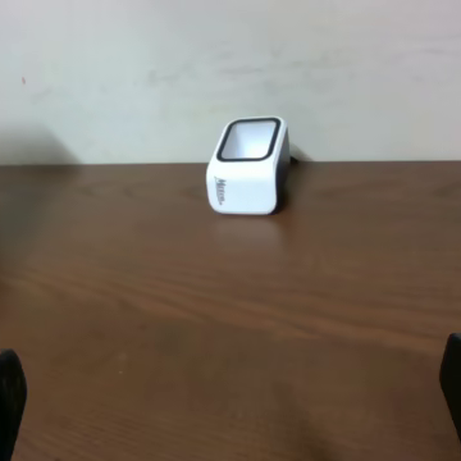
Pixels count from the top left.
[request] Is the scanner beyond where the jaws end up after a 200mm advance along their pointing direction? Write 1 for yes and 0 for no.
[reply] 1
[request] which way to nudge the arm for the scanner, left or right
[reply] right
